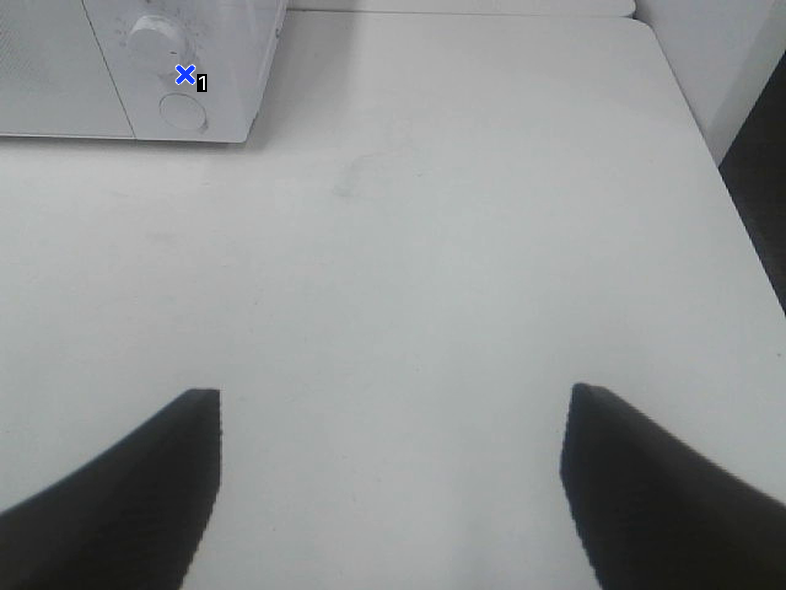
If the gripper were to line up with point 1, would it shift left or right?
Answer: Pretty sure it's left.
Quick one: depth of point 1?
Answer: 45.4 centimetres.
